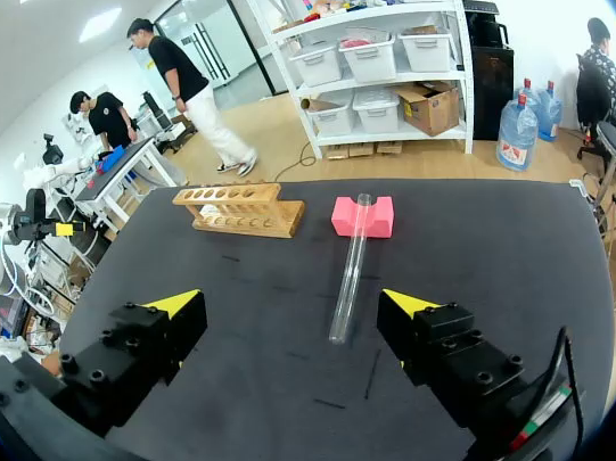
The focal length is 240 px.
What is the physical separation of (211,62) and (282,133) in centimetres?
232.6

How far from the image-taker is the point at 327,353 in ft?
0.820

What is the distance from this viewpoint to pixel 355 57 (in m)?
1.000

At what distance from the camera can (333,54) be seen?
1.111m

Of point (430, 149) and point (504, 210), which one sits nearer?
point (504, 210)

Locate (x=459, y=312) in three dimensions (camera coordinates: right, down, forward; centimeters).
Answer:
(6.1, 3.4, 7.9)

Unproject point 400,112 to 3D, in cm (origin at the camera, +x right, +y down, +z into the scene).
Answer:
(66.4, -82.1, 146.3)

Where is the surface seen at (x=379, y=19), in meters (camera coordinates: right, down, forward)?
(0.523, -1.431, 1.124)

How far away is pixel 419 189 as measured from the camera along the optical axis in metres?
0.350

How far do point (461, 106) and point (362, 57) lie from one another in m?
0.800

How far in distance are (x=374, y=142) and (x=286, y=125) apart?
114.4cm

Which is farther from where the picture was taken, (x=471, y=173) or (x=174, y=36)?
(x=174, y=36)

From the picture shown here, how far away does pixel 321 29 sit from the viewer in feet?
4.262

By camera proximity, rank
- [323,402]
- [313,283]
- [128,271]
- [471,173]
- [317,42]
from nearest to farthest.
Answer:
[323,402], [313,283], [128,271], [471,173], [317,42]

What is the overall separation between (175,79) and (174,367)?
179.1cm

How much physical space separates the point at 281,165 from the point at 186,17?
3.319 m

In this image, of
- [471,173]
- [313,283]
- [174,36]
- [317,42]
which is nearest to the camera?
[313,283]

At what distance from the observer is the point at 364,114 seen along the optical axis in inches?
54.40

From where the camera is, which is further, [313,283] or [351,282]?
[313,283]

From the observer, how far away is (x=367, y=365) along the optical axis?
0.227 metres

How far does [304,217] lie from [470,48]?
1.495 m

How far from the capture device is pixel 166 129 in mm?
3383

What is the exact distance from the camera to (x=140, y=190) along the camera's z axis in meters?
2.970
